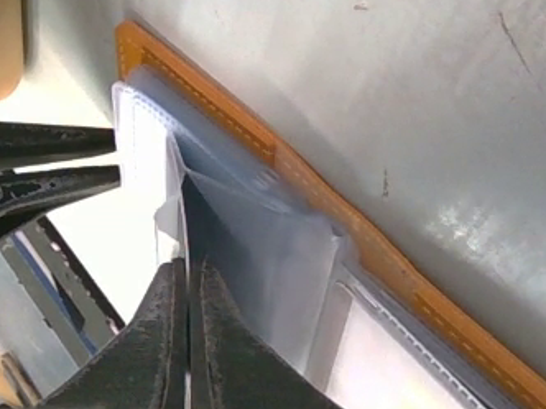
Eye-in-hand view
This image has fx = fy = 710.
How distant is point (115, 376) from point (448, 125)?
a. 10.2 centimetres
b. 16.3 centimetres
c. 6.4 centimetres
c. 6.4 centimetres
Please report the distance between the lens and point (510, 142).
a. 5.5 centimetres
b. 10.6 centimetres
b. 10.6 centimetres
distance camera point (265, 76)
a. 7.2 centimetres
b. 14.5 centimetres
b. 14.5 centimetres
